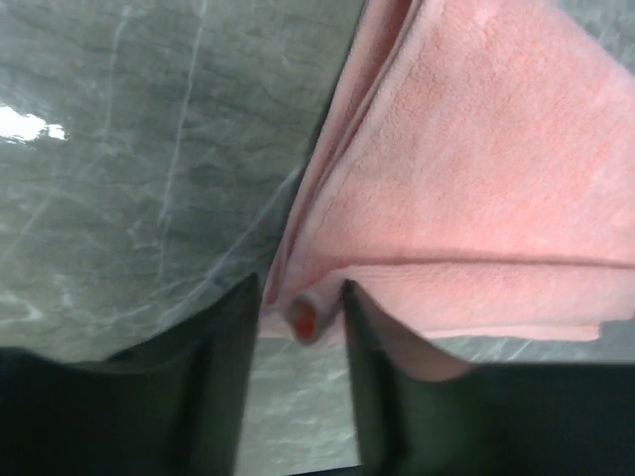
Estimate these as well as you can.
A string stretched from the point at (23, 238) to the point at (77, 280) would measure two centimetres.
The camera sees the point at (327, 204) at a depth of sixteen centimetres.
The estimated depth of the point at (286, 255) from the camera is seventeen centimetres.
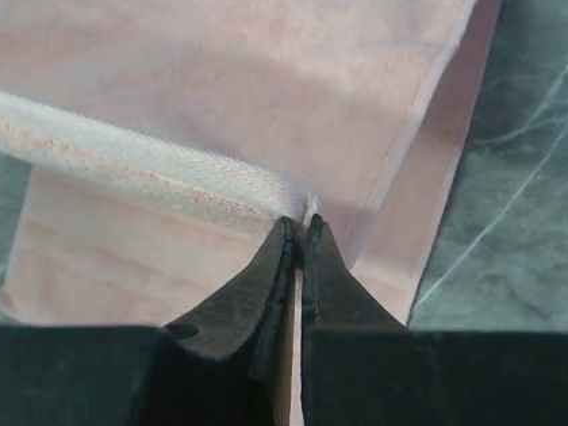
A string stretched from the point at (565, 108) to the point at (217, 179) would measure twenty-six centimetres.
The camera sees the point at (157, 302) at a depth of forty-two centimetres.
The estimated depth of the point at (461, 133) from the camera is thirty-four centimetres.
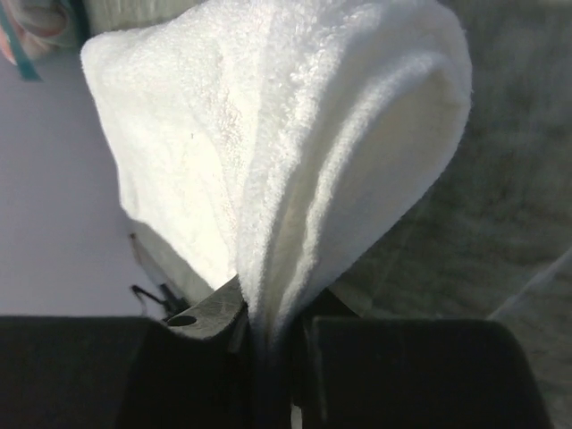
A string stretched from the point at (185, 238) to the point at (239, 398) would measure twenty-one centimetres.
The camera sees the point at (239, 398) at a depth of six centimetres.
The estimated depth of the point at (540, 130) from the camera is nine centimetres.
